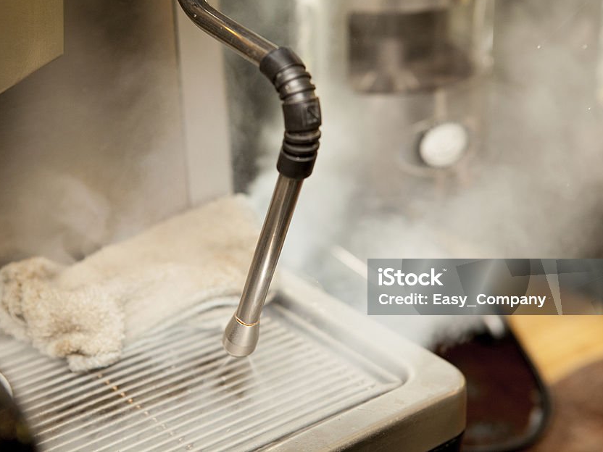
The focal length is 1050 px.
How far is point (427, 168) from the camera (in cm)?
88.1
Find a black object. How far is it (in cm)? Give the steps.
Position in the image: (294, 112)
Edge pixels: (284, 47), (304, 177)
Size in the image = √((304 − 284)² + (177 − 47)²) = 132 px
Actual size ≈ 7.4 cm
Distance from the camera = focal length × actual size / size in the image = 1050 × 7.4 / 132 = 58.9 cm
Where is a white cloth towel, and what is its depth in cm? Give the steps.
Position in the image: (127, 285)
Edge pixels: (4, 331), (258, 233)
Size in the image = √((258 − 4)² + (331 − 233)²) = 272 px
Actual size ≈ 18.7 cm
Distance from the camera = focal length × actual size / size in the image = 1050 × 18.7 / 272 = 72.2 cm
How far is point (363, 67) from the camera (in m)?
0.83
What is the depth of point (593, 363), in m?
1.06
